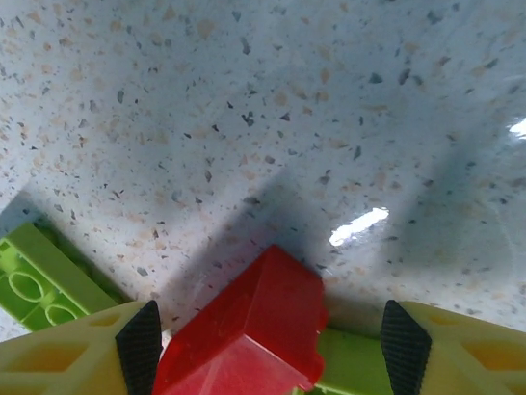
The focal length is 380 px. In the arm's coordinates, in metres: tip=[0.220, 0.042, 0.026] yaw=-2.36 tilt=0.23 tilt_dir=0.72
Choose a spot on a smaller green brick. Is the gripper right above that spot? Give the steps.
Smaller green brick: pixel (31, 279)
Where the gripper would land: (271, 320)
Offset right in the image ~ -0.084 m
Offset up in the image ~ -0.011 m (measured in the arm's xy plane; from this camera angle, the point appears above the landing spot)
Image right, in the arm's axes = (cos(yaw), sin(yaw)) = (cos(-2.36), sin(-2.36)) = (-0.710, -0.704)
Image up, in the arm's axes = (-sin(yaw), cos(yaw)) = (0.704, -0.710)
Move = offset right * image right + offset up * image up = -0.084 * (-0.710, -0.704) + (-0.011) * (0.704, -0.710) = (0.052, 0.067) m
Target = tip + move = (0.220, 0.042) + (0.052, 0.067) = (0.272, 0.109) m
Distance to move = sqrt(0.052**2 + 0.067**2) = 0.085 m
Lined up (within 0.02 m)? 0.085 >= 0.02, so no
